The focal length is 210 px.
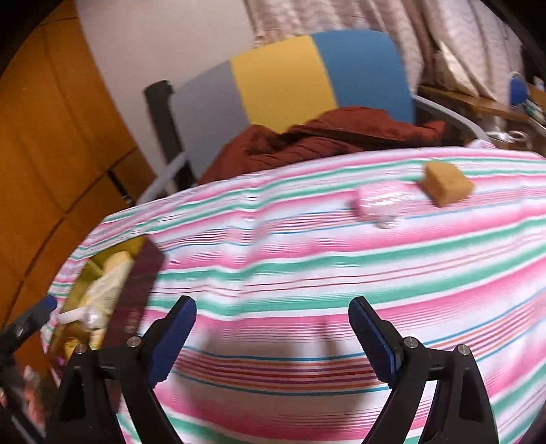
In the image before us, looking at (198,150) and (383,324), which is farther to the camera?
(198,150)

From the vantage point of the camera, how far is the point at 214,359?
171 mm

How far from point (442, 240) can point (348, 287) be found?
126 millimetres

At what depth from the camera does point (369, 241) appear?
8.29 inches

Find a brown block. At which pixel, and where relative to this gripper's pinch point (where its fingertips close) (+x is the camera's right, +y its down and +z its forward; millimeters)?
[445, 184], offset (219, -105, 60)

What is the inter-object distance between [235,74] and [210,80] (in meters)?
0.124

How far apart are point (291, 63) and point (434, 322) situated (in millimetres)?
947

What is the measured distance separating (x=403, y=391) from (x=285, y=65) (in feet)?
3.200

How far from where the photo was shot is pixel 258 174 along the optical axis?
1.350 feet

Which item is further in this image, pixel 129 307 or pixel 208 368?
pixel 129 307

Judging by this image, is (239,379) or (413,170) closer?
(239,379)

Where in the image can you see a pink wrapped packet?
(381, 200)

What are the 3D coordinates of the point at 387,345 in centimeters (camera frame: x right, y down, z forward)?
(4.6, 4.2, 6.6)

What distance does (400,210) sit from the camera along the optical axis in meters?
0.199

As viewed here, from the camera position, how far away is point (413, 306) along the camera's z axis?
14.5 cm

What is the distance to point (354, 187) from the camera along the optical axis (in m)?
0.279

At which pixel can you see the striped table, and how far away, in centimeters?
(307, 273), 20.5 centimeters

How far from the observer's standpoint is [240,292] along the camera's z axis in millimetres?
223

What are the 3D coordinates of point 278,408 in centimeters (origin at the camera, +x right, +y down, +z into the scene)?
(0.5, 13.0, 12.2)

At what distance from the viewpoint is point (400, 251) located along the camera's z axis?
0.188 meters
